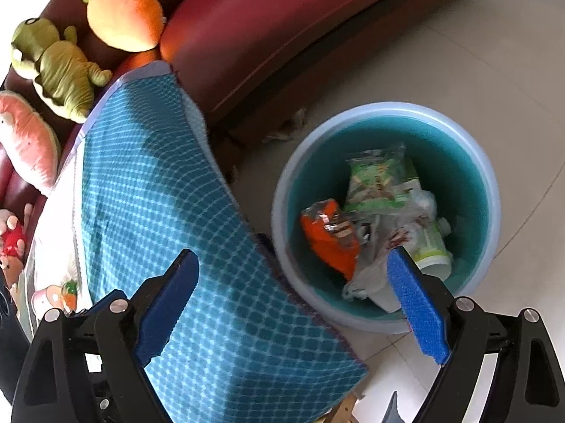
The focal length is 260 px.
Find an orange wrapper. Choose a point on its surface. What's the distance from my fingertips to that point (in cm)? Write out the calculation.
Where the fingertips would meet: at (296, 253), depth ≈ 12.9 cm
Orange wrapper: at (331, 239), depth ≈ 26.2 cm
Forward = object depth - fingertip depth = 26.2 - 12.9 = 13.3 cm
Right of the fingertips ≈ 3.8 cm
Down from the fingertips ≈ 2.4 cm
Distance = √(forward² + right² + down²) = √(13.3² + 3.8² + 2.4²) = 14.0 cm
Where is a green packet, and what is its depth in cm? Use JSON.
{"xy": [378, 179], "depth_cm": 27.9}
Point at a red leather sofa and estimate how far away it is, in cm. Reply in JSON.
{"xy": [297, 4], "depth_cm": 45.7}
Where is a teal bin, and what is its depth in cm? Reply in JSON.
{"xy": [481, 179], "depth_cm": 20.9}
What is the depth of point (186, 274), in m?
0.096
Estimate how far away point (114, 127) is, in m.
0.398
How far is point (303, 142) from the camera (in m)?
0.291
